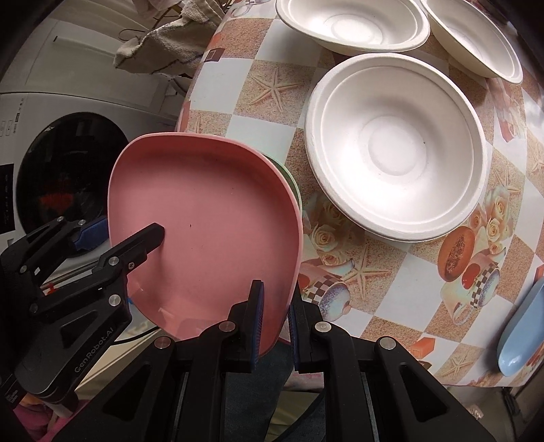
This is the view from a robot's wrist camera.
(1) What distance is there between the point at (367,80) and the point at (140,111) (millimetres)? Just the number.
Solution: 1061
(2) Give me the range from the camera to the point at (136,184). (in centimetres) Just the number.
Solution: 13.9
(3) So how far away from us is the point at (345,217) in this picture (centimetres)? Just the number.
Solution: 15.0
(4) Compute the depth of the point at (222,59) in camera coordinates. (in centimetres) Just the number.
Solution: 14.8
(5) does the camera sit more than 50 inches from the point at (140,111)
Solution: Nope.
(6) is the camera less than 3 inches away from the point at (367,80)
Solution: Nope.
